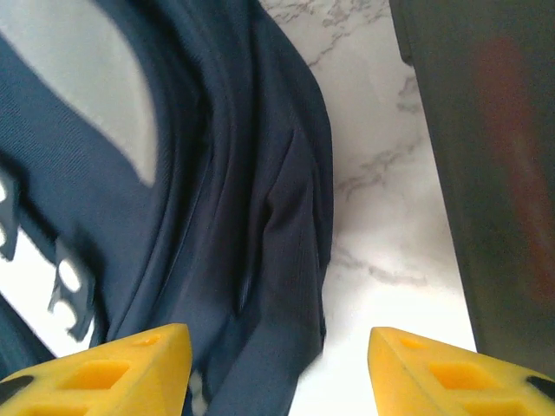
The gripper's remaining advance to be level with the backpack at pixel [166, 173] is 3.2 centimetres.
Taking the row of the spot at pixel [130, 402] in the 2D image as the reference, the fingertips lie above it.
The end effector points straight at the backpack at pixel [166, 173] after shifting 3.6 centimetres left and 3.6 centimetres up.
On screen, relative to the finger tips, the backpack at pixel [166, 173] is higher.
